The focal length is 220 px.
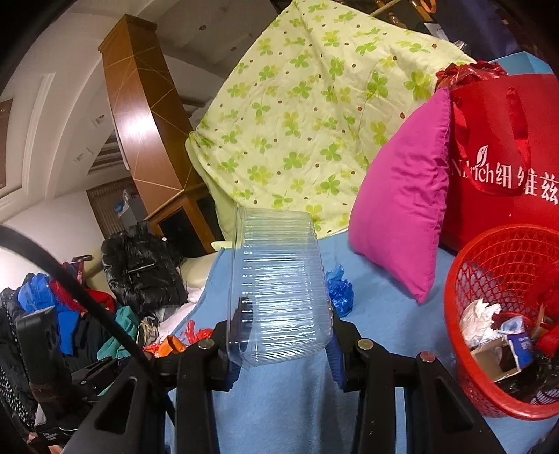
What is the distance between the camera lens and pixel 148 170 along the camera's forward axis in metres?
1.070

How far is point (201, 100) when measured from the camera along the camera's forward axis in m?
3.187

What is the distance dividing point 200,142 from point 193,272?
0.782 m

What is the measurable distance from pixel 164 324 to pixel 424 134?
3.207 feet

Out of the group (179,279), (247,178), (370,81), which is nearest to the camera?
(370,81)

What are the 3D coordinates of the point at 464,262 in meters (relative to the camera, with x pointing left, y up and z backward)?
(-0.199, -0.018, -0.173)

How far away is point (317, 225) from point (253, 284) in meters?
0.879

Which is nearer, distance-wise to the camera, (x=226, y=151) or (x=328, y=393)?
(x=328, y=393)

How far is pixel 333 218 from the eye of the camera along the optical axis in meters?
0.919

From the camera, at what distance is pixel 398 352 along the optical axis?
25.6 cm

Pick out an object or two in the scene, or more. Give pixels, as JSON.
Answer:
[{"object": "clear ribbed plastic container", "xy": [280, 290]}, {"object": "red mesh basket", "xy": [489, 265]}, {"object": "red shopping bag", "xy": [507, 157]}]

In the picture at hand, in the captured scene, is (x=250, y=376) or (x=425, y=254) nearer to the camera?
(x=425, y=254)

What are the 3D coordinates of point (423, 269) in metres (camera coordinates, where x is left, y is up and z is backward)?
(-0.242, -0.039, -0.312)

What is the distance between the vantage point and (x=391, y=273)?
378 millimetres

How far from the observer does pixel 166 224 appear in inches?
47.21

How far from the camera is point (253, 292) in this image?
0.277ft

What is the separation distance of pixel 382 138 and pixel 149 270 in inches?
44.67

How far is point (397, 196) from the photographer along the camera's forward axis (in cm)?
34.3
